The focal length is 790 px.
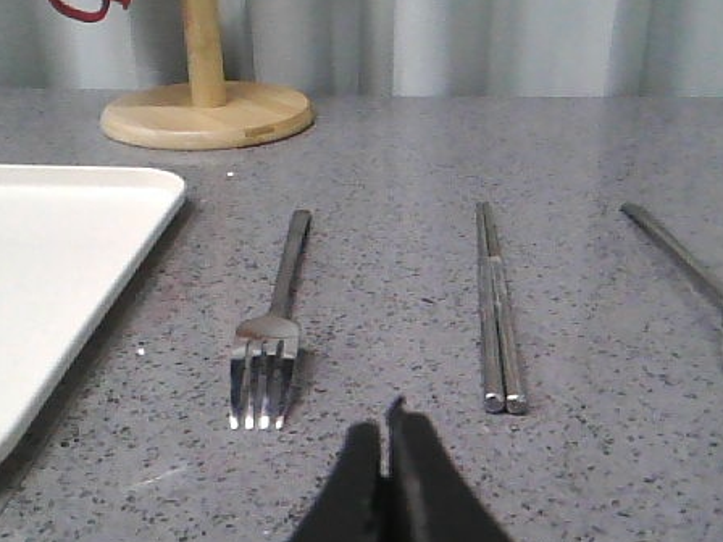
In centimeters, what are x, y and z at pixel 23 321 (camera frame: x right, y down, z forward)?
(-13.4, 2.0, 32.1)

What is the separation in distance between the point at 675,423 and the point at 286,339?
5.33 inches

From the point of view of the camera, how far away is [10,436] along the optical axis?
239mm

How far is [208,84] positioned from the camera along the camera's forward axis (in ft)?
1.850

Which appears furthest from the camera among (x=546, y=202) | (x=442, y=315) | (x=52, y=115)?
(x=52, y=115)

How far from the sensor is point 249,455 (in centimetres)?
25.0

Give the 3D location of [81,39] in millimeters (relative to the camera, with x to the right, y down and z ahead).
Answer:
(-230, -191, 660)

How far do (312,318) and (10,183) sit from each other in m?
0.229

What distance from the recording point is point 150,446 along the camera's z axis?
10.02 inches

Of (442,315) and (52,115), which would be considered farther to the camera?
(52,115)

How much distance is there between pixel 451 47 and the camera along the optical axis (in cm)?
62.8

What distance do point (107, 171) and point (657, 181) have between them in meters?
0.317

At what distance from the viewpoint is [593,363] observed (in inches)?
11.63

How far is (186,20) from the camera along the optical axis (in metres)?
0.549

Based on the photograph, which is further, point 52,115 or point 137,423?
point 52,115

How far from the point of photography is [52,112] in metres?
0.598

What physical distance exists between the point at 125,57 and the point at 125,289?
0.377m

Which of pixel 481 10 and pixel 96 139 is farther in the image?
pixel 481 10

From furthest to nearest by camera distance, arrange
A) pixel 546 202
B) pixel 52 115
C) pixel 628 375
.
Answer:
pixel 52 115 > pixel 546 202 > pixel 628 375

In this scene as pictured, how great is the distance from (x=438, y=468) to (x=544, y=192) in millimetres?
374

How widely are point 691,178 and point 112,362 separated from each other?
1.145 feet

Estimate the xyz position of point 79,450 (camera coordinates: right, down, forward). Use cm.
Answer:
(-8.8, 5.6, 25.3)

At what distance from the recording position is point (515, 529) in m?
0.221
